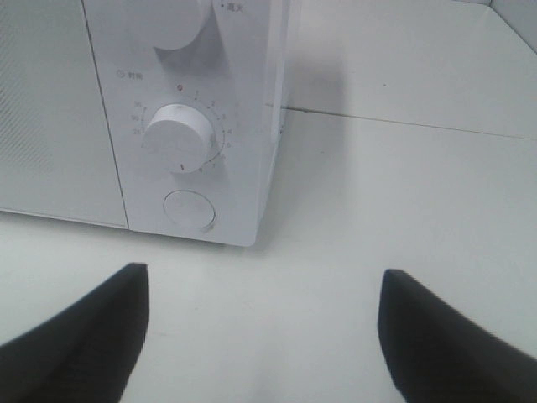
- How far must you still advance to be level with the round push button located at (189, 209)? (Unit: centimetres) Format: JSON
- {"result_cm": 16.6}
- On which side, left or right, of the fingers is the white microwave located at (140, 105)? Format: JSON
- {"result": "left"}
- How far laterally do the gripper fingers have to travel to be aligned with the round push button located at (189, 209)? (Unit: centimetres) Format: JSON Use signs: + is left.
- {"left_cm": 5.5}
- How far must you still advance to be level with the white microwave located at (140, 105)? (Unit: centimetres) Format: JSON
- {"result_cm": 14.7}
